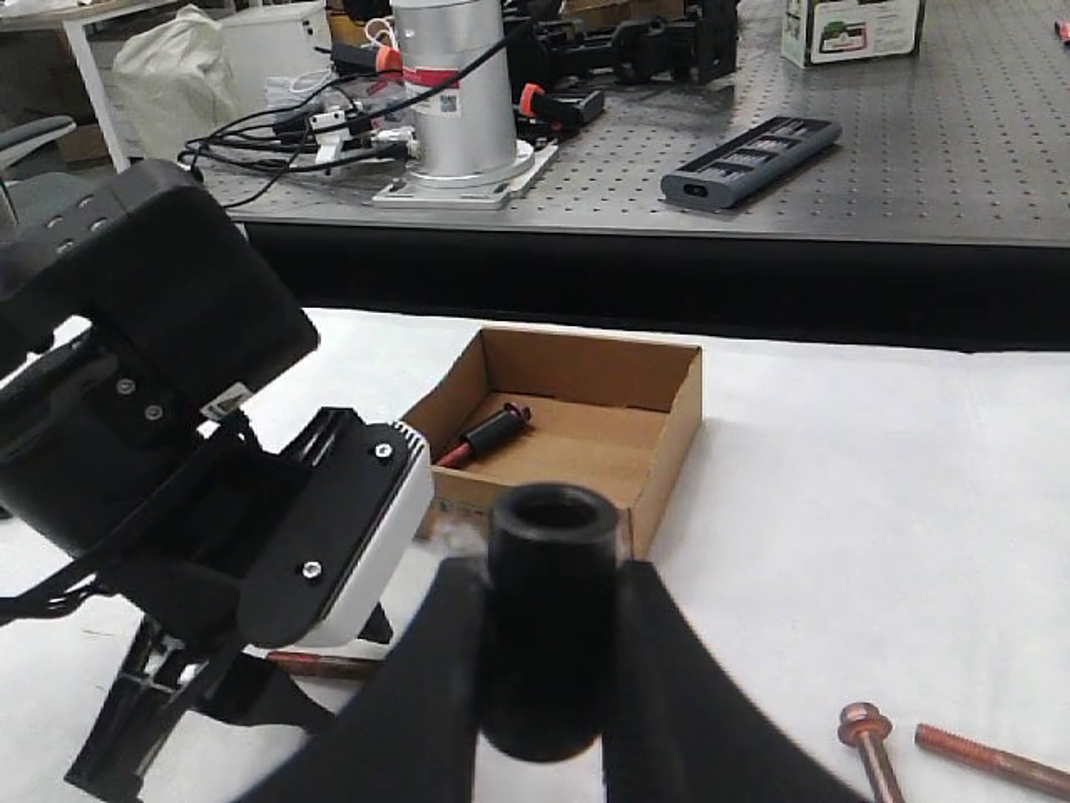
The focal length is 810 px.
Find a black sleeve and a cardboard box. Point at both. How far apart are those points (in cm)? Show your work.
Black sleeve: at (549, 567), depth ≈ 9.9 cm
Cardboard box: at (669, 437), depth ≈ 43.3 cm
Gap in the image plane ≈ 6.9 cm
Depth gap = 43.3 - 9.9 = 33.4 cm
Straight-line distance = sqrt(gap in the image plane^2 + depth gap^2) = sqrt(6.9^2 + 33.4^2) = 34.1 cm
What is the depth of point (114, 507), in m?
0.238
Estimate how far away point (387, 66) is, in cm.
86.4
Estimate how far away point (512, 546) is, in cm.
10.1
